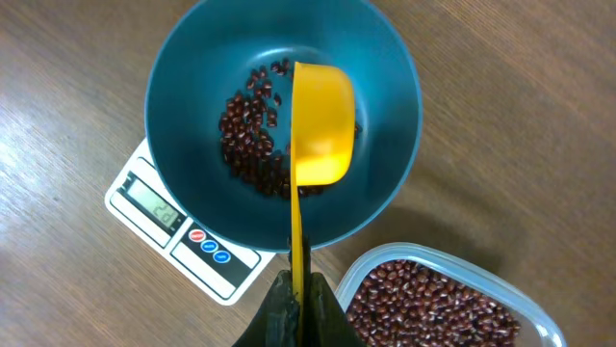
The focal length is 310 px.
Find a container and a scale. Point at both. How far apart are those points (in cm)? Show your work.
Container: at (540, 333), depth ≈ 21.8 cm
Scale: at (218, 264), depth ≈ 27.5 cm
Offset across the image ≈ 24.3 cm
Depth offset = 27.5 - 21.8 = 5.7 cm
Total distance = √(offset across the image² + depth offset²) = √(24.3² + 5.7²) = 25.0 cm
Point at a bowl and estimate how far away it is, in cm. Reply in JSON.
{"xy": [232, 35], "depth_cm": 22.1}
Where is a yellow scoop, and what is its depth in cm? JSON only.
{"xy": [323, 99], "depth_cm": 13.9}
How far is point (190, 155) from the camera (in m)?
0.224
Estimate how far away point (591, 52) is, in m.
0.281
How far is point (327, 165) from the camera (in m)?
0.142
